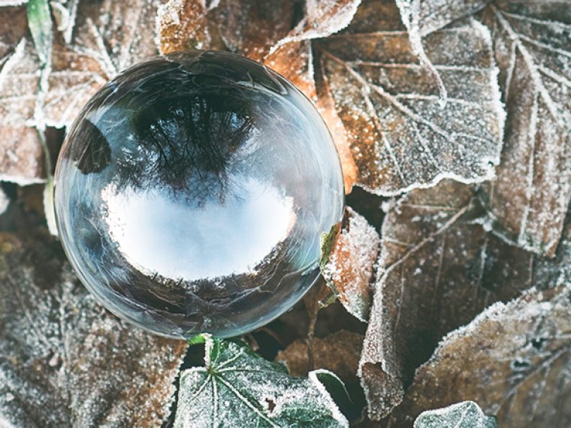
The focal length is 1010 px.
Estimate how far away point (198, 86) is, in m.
0.274
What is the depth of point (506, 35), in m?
0.331
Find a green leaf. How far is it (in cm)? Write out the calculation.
Position in the image: (252, 392)
Opposite edges: (180, 383), (338, 408)
Size in pixels = sqrt((338 - 180)**2 + (408 - 383)**2) = 160 px
Physical size ~ 4.8 cm
Depth = focal length * physical size / size in pixels = 1010 * 4.8 / 160 = 30.3 cm
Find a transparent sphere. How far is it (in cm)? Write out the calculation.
Position in the image: (197, 194)
Opposite edges: (110, 308), (285, 81)
Size in pixels = sqrt((285 - 110)**2 + (308 - 81)**2) = 287 px
Physical size ~ 7.8 cm
Depth = focal length * physical size / size in pixels = 1010 * 7.8 / 287 = 27.4 cm
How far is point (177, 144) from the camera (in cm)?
26.7
